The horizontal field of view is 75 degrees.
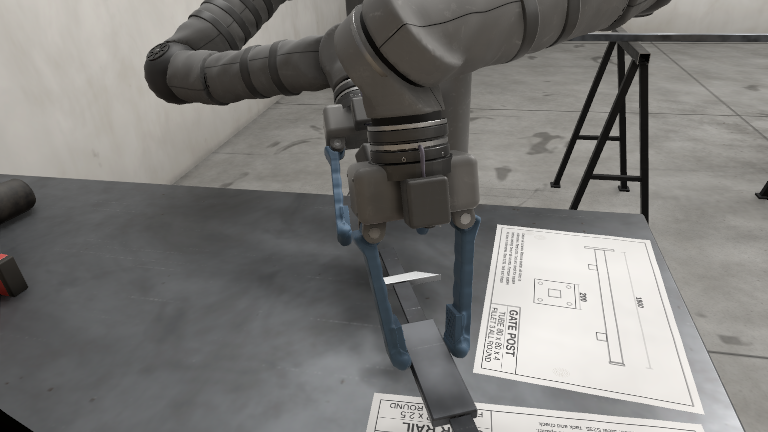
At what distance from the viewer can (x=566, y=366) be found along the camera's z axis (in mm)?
510

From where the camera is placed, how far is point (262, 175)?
2.926 metres

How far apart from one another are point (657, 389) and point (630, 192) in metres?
2.332

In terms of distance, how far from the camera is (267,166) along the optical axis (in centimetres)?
303.5

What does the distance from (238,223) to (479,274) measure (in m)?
0.386

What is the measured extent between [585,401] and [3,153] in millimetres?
2165

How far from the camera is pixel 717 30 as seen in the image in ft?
17.777

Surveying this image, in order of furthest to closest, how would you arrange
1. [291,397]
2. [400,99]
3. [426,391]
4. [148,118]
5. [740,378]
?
1. [148,118]
2. [740,378]
3. [291,397]
4. [426,391]
5. [400,99]

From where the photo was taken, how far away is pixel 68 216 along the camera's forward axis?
83.1cm

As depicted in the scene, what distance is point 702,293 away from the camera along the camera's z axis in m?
1.867

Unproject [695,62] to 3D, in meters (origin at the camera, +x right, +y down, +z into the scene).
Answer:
(2.945, -1.451, 4.716)

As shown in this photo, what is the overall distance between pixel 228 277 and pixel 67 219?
0.359 m

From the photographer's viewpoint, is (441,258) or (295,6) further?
(295,6)

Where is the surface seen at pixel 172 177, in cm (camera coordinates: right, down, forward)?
(-121.7, -22.2, 287.1)

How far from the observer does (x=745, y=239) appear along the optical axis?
2160 mm

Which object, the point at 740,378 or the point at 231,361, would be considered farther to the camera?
the point at 740,378

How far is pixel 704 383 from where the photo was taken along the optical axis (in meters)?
0.485

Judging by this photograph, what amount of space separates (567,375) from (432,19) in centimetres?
36.5

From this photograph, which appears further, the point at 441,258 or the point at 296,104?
the point at 296,104

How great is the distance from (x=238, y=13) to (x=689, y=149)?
3001 millimetres

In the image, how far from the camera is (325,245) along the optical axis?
2.374ft

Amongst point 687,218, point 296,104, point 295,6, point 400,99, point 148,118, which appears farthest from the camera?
point 295,6

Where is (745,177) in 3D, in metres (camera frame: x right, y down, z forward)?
(1.926, -0.205, 2.658)
